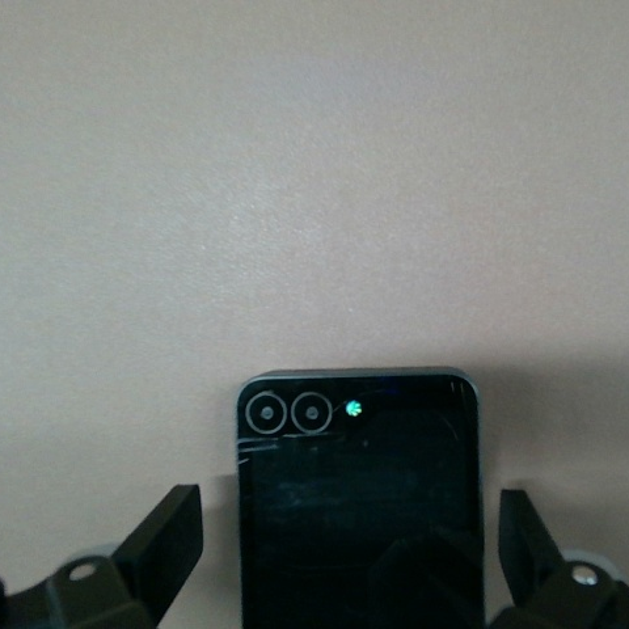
Straight-line range from the fingertips to the phone at [361, 485]: 19 mm.
